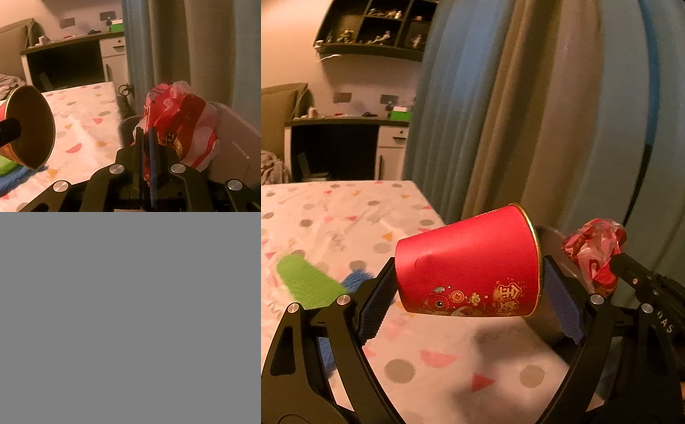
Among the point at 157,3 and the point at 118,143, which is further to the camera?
the point at 157,3

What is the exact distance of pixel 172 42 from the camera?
1.515 ft

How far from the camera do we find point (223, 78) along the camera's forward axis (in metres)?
0.36

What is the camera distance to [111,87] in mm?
680

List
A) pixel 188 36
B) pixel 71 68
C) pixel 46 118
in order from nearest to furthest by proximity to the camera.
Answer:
pixel 46 118, pixel 188 36, pixel 71 68

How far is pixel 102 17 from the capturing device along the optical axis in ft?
6.05

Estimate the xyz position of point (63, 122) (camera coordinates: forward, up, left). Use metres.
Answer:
(0.468, -0.046, 0.182)

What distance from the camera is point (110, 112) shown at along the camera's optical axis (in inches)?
19.30

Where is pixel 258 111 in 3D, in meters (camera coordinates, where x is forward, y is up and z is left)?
(0.261, -0.015, -0.222)

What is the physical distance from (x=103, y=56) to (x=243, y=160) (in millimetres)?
1356

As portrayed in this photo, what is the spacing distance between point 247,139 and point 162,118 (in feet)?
0.82

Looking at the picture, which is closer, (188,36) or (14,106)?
(14,106)

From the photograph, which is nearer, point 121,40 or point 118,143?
point 118,143

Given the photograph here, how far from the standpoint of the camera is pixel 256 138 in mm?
258

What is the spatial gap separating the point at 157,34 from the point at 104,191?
0.46m

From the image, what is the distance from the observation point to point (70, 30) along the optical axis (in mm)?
1847

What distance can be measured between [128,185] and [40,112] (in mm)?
133

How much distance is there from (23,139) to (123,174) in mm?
131

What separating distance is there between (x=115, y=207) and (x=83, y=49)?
5.461ft

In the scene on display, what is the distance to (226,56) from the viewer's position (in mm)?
335

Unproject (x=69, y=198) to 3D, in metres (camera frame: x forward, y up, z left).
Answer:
(0.069, -0.040, 0.027)

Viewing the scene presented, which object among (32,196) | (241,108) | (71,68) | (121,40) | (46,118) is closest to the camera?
(46,118)

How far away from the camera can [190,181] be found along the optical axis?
0.07 meters
